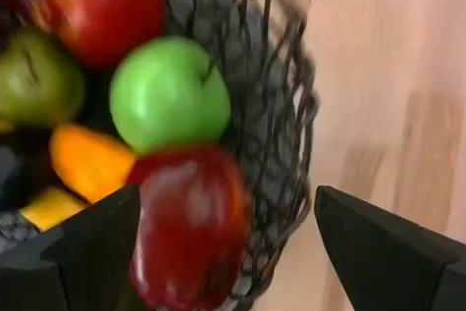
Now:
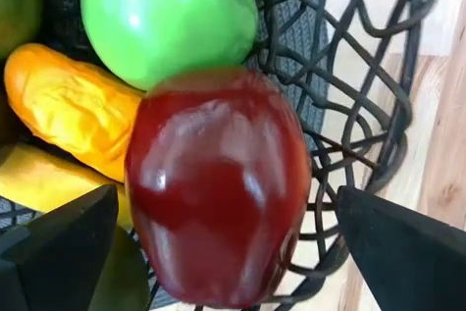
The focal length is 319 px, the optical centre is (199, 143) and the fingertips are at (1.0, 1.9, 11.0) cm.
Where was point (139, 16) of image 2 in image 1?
[143, 107]
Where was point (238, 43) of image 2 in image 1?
[210, 127]
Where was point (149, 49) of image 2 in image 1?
[147, 127]
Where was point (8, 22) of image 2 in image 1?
[61, 105]
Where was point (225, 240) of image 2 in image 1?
[180, 257]
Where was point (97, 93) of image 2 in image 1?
[108, 158]
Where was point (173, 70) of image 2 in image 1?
[161, 143]
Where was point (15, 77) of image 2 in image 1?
[56, 145]
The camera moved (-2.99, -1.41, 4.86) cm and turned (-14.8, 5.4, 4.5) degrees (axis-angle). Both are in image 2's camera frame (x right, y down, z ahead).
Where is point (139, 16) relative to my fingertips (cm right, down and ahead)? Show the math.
In image 1: (143, 107)
Lens distortion: small
Corrected for the turn = (143, 107) rotated by (14.8, -5.4, -4.5) degrees = (100, 23)
Disparity in x = 100 - 139 = -39 px
Pixels from centre = 100 - 199 = -99 px
Depth = (focal length × move right - pixels from centre × move ahead) / disparity = (319 × (-2.99) - (-99) × 4.86) / (-39) = (-953.81 - (-481.14)) / (-39) = -472.67 / (-39) = 12.1 cm
Right of the camera = (x - centre x) × depth / focal length = (139 - 199) × 12.1 / 319 = -2.3 cm
Down from the camera = (y - centre y) × depth / focal length = (16 - 143) × 12.1 / 319 = -4.8 cm
From the fingertips = (right, down, depth) - fingertips = (-2.3, -4.8, 12.1) - (1.0, 1.9, 11.0) = (-3.3, -6.7, 1.1) cm
Would the fingertips close on that exact spot? no
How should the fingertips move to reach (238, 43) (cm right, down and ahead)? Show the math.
In image 1: (210, 127)
Lens distortion: small
Corrected for the turn = (210, 127) rotated by (14.8, -5.4, -4.5) degrees = (175, 42)
Disparity in x = 175 - 238 = -63 px
Pixels from centre = 175 - 199 = -24 px
Depth = (focal length × move right - pixels from centre × move ahead) / disparity = (319 × (-2.99) - (-24) × 4.86) / (-63) = (-953.81 - (-116.64)) / (-63) = -837.17 / (-63) = 13.3 cm
Right of the camera = (x - centre x) × depth / focal length = (238 - 199) × 13.3 / 319 = 1.6 cm
Down from the camera = (y - centre y) × depth / focal length = (43 - 143) × 13.3 / 319 = -4.2 cm
From the fingertips = (right, down, depth) - fingertips = (1.6, -4.2, 13.3) - (1.0, 1.9, 11.0) = (0.6, -6.1, 2.3) cm
Would the fingertips close on that exact spot? no
